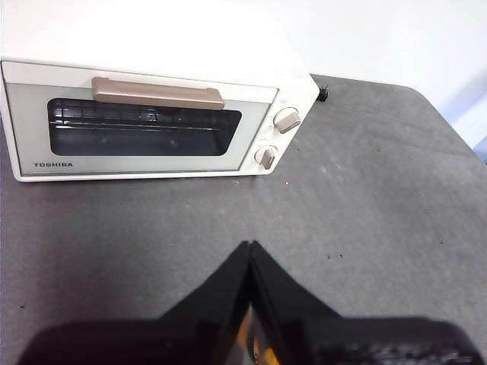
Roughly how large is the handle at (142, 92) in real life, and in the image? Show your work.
Actual span ≈ 13.1 cm
Endpoints: (92, 88), (223, 101)
Apparent span = sqrt((223 - 92)^2 + (101 - 88)^2) = 132 px
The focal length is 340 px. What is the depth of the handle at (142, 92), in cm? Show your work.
Depth = focal length * actual span / apparent span = 340 * 13.1 / 132 = 33.7 cm
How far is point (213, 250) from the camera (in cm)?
48.9
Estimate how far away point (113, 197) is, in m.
0.490
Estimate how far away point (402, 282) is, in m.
0.574
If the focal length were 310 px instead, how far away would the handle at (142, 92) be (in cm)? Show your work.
Depth = focal length * actual span / apparent span = 310 * 13.1 / 132 = 30.8 cm
